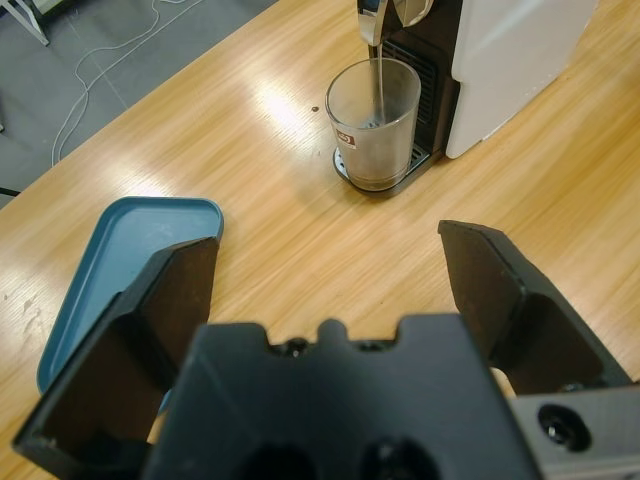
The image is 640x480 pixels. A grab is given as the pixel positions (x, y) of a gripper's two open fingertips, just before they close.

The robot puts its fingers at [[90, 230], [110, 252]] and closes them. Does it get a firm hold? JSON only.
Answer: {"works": true}

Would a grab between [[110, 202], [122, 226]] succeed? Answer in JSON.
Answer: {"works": true}

